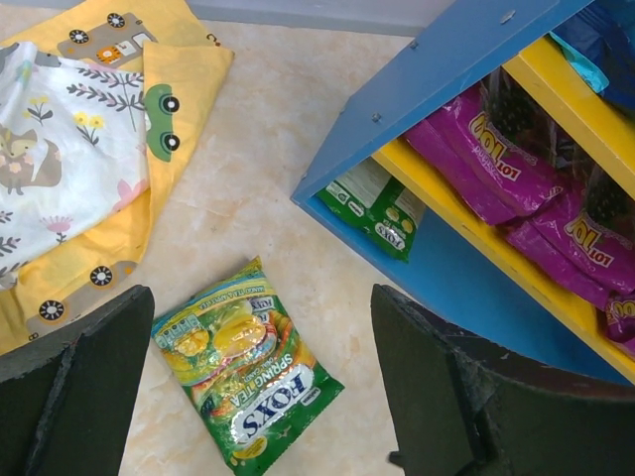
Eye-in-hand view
The green candy bag seen at (x=258, y=386) lies roughly 273 mm from the fingertips.
Ignoring sideways offset, the cloth seen at (x=21, y=131) is ahead of the fingertips along the gripper's axis by 220 mm.
Relative to the gripper, the cloth seen at (x=21, y=131) is on the left.
Along the tool axis, the purple candy bag seen at (x=491, y=210) sits beyond the tool tip by 189 mm.
From the hand's current position, the purple candy bag seen at (x=491, y=210) is to the right.
